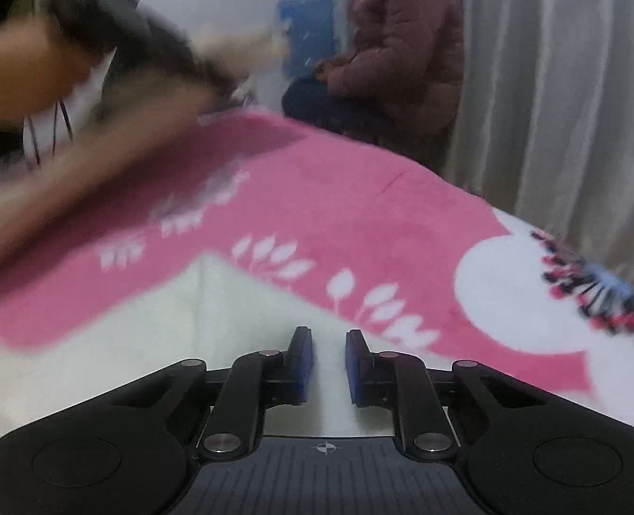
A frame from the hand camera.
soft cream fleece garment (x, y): (136, 348)
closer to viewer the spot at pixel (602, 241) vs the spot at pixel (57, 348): spot at pixel (57, 348)
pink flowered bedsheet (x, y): (374, 210)
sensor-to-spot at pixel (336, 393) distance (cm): 14
